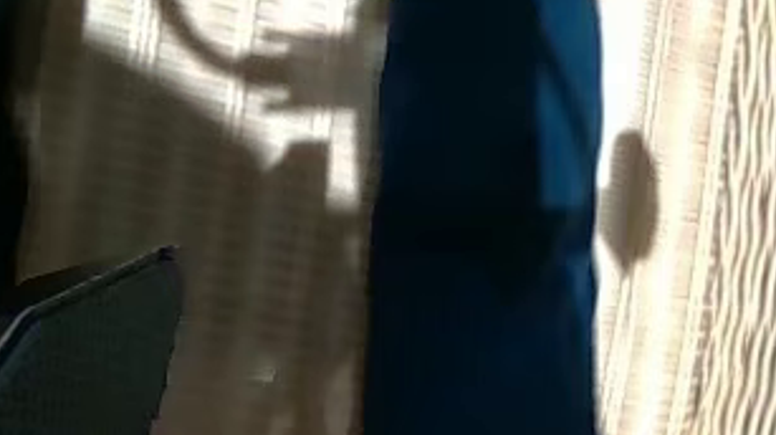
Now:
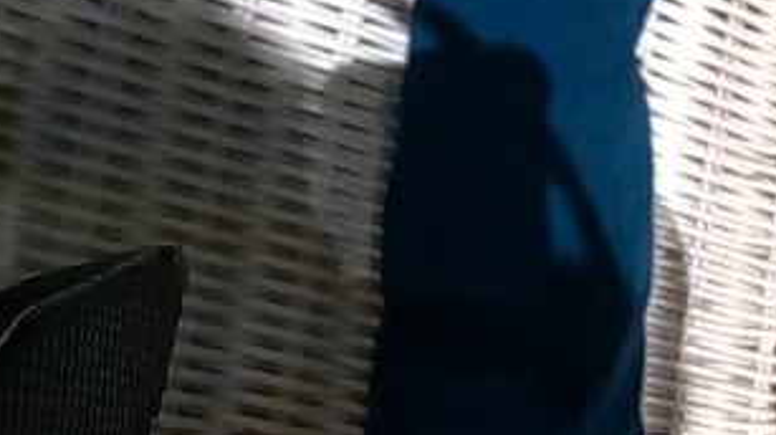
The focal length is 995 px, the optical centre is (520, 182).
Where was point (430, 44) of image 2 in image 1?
out of view
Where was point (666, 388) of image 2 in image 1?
[621, 244]
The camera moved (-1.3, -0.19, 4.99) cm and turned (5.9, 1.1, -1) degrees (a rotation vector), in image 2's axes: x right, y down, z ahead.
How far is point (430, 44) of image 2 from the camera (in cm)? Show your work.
Match in image 1: out of view, so can't triangulate
Depth ≈ 21.6 cm
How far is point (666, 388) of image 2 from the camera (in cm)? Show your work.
Match in image 1: (621, 244)
Lens distortion: small
Corrected for the turn = (621, 244) rotated by (-5.9, -1.1, 1) degrees = (601, 349)
Disparity in x = 601 - 666 = -65 px
Pixels from centre = 601 - 520 = 81 px
Depth = (focal length * move right - pixels from centre * move ahead) / disparity = (995 * (-1.3) - 81 * 4.99) / (-65) = (-1293.5 - 404.19) / (-65) = -1697.69 / (-65) = 26.1 cm
